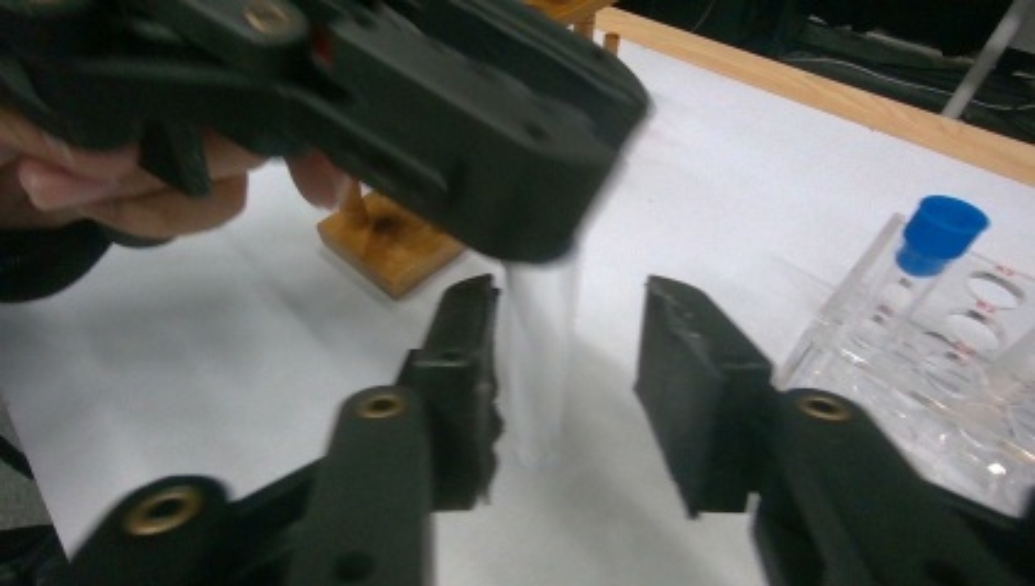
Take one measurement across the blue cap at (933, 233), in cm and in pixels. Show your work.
True span ≈ 1.5 cm
Edges: (914, 216), (958, 255)
Span in the image = √((958 - 914)² + (255 - 216)²) = 59 px
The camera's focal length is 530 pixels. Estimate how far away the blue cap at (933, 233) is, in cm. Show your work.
Depth = focal length · true span / span in the image = 530 · 1.5 / 59 = 13.5 cm
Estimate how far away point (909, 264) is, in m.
0.15
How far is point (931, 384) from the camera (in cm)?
16.2
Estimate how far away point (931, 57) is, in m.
1.72
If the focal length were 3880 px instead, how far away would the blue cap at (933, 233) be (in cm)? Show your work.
Depth = focal length · true span / span in the image = 3880 · 1.5 / 59 = 98.6 cm
